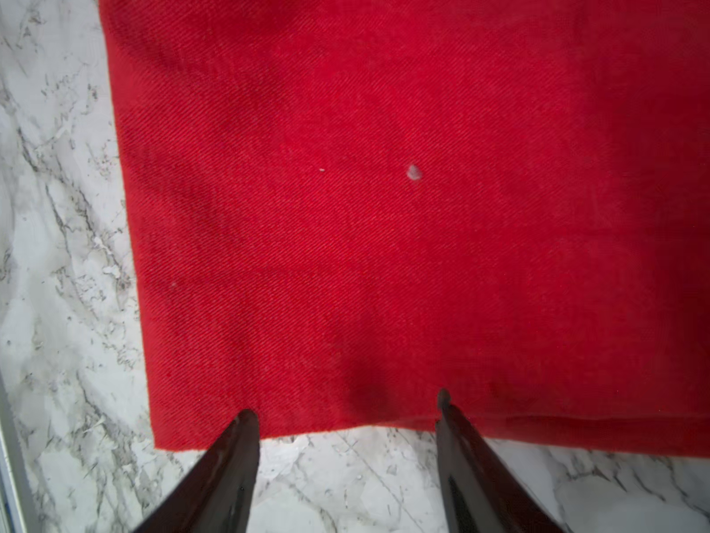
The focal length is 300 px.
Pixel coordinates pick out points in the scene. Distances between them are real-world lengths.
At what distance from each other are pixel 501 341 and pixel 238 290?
0.108 metres

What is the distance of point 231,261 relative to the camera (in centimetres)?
12.4

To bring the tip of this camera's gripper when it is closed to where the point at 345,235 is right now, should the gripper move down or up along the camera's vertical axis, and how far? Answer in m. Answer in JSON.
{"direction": "up", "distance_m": 0.061}

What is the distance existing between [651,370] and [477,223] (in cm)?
7.8

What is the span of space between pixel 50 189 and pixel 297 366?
0.629 feet

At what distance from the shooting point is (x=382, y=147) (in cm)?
12.0

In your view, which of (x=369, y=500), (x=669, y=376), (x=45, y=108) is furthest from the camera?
(x=45, y=108)

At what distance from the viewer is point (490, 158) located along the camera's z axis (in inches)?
4.46

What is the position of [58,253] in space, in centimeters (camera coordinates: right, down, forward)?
(-18.4, -0.8, 17.9)

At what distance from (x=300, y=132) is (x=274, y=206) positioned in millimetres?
31

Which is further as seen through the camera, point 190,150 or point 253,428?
point 190,150

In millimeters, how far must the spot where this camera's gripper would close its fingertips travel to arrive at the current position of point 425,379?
43

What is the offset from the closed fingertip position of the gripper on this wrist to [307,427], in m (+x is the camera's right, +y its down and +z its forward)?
(-0.018, 0.015, 0.030)

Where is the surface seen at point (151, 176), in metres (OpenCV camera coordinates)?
(-0.087, -0.036, 0.124)

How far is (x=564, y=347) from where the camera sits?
0.378ft

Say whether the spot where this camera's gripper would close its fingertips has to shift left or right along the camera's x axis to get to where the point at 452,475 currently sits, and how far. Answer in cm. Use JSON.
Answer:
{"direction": "right", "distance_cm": 3.0}

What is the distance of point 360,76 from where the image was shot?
0.119 meters

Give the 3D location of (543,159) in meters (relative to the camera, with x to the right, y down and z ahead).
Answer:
(0.069, -0.037, 0.111)

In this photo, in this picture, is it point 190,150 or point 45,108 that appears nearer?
point 190,150

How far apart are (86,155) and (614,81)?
0.261 metres

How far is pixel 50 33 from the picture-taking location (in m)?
0.174

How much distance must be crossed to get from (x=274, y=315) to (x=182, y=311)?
39 mm

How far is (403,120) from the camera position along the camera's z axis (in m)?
0.117

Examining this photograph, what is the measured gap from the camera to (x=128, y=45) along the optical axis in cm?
12.2

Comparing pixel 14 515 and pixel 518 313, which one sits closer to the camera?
pixel 518 313

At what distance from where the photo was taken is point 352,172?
4.82 inches

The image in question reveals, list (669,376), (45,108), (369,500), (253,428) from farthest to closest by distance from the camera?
(45,108) > (369,500) > (669,376) > (253,428)
